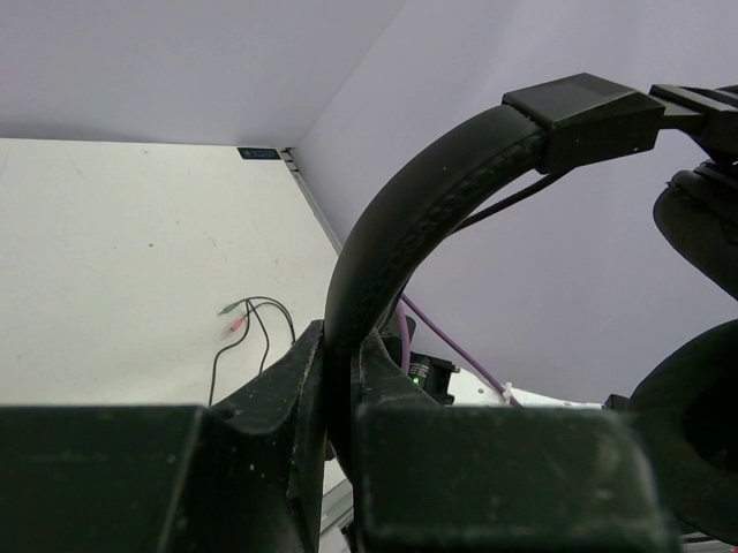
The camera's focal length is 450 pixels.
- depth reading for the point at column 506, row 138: 9 cm
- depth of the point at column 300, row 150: 112 cm
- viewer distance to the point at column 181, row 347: 68 cm
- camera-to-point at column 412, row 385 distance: 9 cm
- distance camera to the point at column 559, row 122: 9 cm
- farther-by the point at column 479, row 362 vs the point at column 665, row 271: 23 cm
